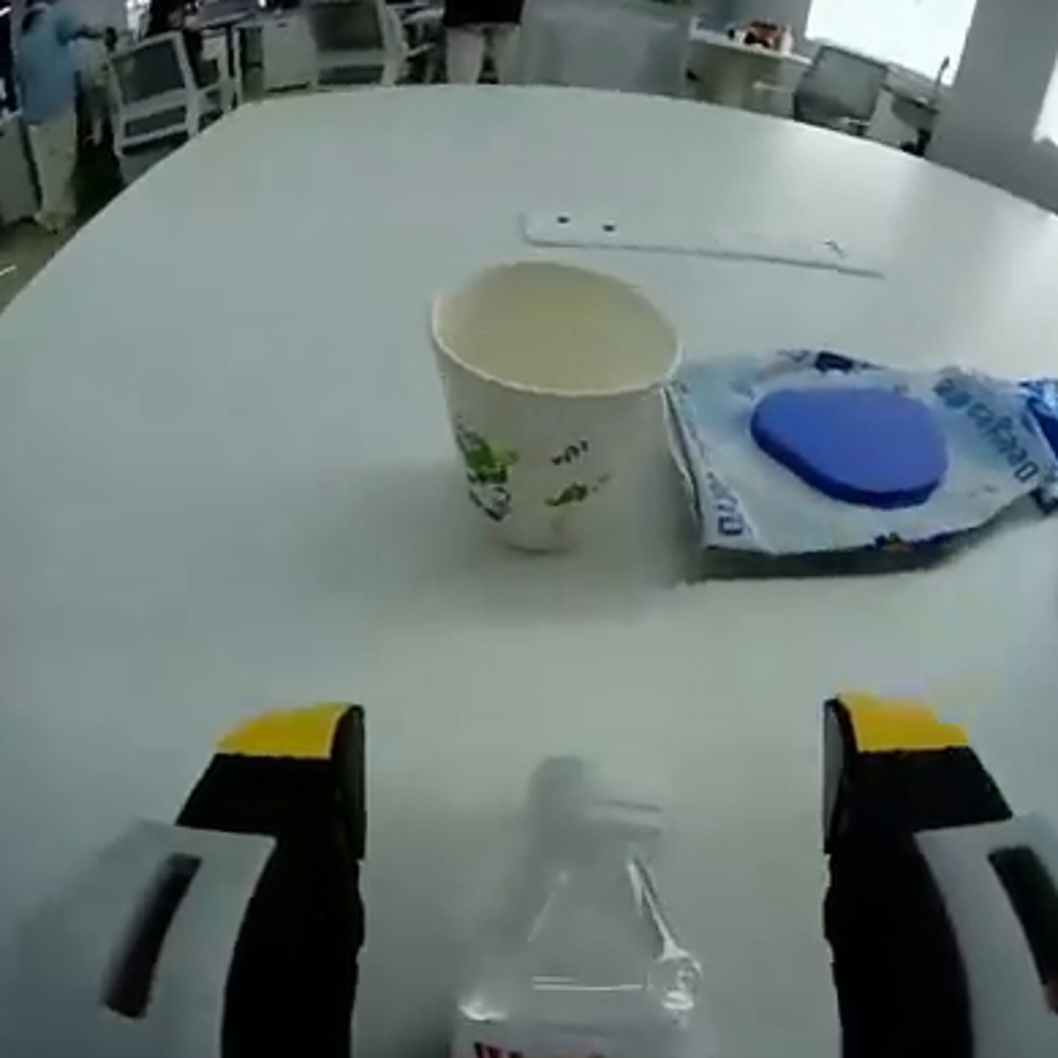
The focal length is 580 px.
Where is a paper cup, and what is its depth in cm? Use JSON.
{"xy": [553, 403], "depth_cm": 14.5}
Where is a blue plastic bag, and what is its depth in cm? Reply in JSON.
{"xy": [877, 447], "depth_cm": 24.3}
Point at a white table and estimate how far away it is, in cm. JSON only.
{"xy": [115, 490], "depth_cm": 18.9}
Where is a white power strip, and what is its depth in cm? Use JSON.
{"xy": [700, 243], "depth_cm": 40.0}
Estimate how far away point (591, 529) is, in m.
0.211
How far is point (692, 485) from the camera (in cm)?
21.0
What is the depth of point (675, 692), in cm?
17.3
